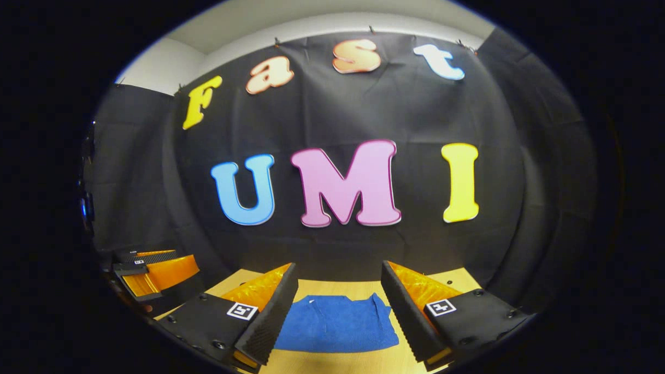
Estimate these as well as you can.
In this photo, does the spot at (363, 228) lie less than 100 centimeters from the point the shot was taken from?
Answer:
yes
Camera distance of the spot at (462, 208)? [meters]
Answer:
0.514 meters
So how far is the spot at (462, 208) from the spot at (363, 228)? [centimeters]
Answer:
38.5 centimeters
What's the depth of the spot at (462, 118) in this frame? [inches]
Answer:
19.2 inches
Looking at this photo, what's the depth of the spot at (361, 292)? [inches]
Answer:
22.5 inches
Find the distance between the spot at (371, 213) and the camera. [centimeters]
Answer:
58.5 centimeters
